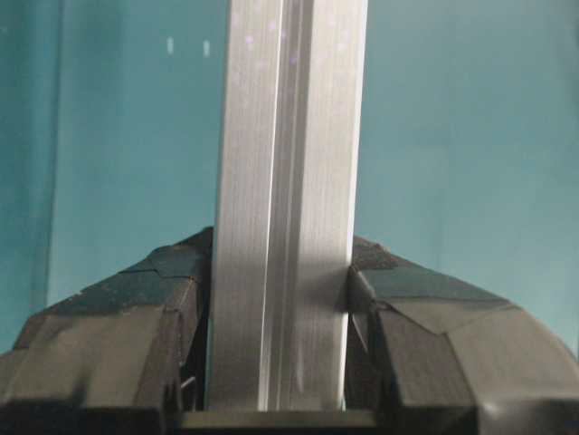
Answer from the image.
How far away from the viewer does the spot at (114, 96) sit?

Roughly 46.6 centimetres.

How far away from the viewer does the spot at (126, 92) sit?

Roughly 46.6 centimetres.

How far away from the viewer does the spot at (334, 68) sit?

Roughly 11.9 centimetres.

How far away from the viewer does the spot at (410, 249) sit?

Roughly 49.0 centimetres.

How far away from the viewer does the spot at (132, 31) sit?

Roughly 46.2 centimetres.

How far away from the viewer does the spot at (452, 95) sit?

Roughly 47.9 centimetres.

